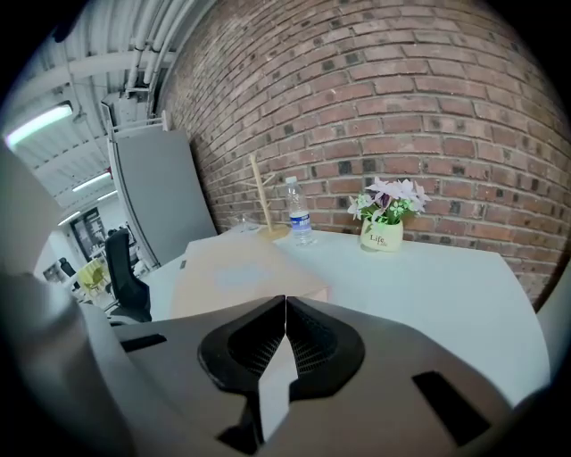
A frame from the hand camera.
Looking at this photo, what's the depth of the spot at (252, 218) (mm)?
about 782 millimeters
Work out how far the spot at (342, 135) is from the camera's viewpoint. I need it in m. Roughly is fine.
about 0.35 meters
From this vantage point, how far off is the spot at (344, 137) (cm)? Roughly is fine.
about 35 centimeters
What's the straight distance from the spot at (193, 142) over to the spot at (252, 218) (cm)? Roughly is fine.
about 83 centimeters
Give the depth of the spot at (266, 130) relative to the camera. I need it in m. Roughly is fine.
about 0.49 meters
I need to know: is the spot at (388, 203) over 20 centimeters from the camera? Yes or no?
yes
